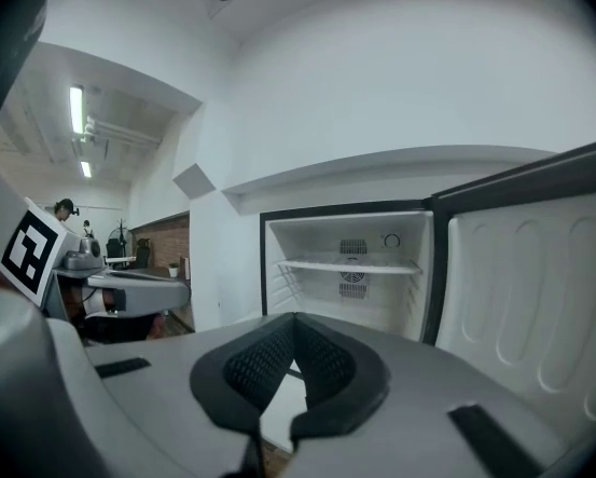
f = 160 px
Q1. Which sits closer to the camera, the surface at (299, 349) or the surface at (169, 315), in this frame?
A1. surface at (299, 349)

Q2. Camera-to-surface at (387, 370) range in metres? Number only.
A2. 0.046

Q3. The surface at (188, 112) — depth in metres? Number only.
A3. 0.937

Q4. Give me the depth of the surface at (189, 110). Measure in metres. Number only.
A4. 0.918

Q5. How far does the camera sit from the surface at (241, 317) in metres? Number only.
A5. 1.078

